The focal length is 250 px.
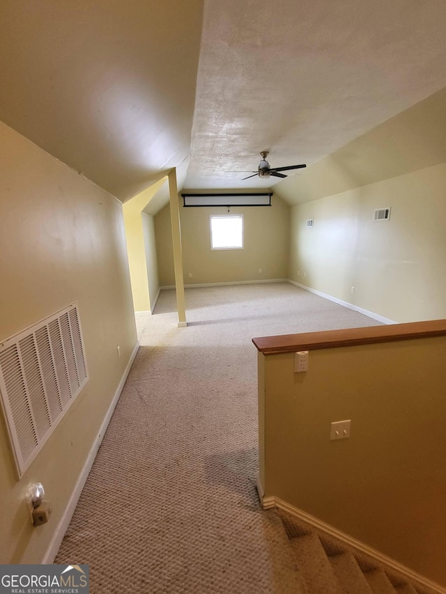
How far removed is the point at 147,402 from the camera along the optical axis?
7.11 feet

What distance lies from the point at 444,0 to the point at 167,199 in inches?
190

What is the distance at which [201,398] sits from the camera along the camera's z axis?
2.18m

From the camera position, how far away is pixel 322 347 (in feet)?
3.77

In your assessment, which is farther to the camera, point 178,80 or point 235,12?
point 178,80

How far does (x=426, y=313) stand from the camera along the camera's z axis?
3.19 metres

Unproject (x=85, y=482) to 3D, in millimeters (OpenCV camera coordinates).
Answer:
(-790, 1063, 1420)

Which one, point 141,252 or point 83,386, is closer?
point 83,386

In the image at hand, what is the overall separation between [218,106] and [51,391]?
2552mm

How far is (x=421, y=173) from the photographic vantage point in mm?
3090

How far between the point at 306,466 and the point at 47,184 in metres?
1.96

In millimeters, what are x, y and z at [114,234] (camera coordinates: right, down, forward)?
(-1094, -633, 2498)

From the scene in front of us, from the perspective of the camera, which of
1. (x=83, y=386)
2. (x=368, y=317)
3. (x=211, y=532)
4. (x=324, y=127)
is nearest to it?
(x=211, y=532)

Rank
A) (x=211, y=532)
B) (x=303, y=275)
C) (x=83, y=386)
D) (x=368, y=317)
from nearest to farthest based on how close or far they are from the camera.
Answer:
(x=211, y=532), (x=83, y=386), (x=368, y=317), (x=303, y=275)

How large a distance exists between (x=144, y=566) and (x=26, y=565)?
44 cm

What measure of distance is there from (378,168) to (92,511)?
467 centimetres

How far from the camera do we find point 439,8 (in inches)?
50.0

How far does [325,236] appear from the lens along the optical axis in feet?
17.4

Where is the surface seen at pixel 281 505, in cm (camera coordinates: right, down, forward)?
(31, 108, 129)

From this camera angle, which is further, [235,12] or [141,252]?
[141,252]

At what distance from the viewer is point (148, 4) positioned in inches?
36.3

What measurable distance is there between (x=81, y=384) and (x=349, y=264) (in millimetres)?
4587

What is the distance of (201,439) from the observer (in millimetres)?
1719
